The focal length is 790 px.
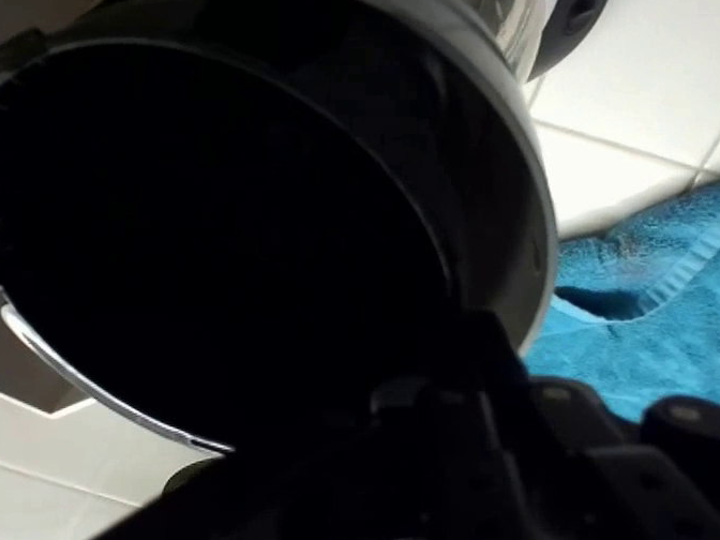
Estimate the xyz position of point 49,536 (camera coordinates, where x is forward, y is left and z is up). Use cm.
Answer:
(60.1, 24.2, -20.8)

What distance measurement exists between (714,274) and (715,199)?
0.206 feet

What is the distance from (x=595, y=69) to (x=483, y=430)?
39.3 centimetres

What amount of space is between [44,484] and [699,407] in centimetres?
61.4

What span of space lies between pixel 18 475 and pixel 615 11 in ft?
1.825

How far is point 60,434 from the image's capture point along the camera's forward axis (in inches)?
26.38

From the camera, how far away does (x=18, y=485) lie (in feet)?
2.051

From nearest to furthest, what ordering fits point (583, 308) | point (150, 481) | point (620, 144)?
point (620, 144)
point (583, 308)
point (150, 481)

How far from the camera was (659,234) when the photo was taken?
50.1cm

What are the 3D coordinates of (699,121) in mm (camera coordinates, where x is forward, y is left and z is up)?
(473, -198, 87)

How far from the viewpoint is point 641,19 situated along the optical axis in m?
0.443

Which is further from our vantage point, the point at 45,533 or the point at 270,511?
the point at 45,533

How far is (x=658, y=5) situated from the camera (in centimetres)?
43.7

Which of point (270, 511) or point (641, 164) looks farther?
point (641, 164)

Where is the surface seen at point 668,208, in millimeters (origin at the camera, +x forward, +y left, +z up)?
(498, -190, 38)

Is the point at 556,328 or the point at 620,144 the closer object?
the point at 620,144

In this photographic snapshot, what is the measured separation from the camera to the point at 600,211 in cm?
52.1

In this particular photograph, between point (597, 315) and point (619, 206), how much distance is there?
0.076m

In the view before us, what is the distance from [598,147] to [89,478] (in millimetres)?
474

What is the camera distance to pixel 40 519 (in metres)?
0.609

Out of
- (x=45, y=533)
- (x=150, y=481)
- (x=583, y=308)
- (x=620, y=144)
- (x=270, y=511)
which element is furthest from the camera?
(x=150, y=481)

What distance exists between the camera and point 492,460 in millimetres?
105

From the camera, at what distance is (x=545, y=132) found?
0.494 m
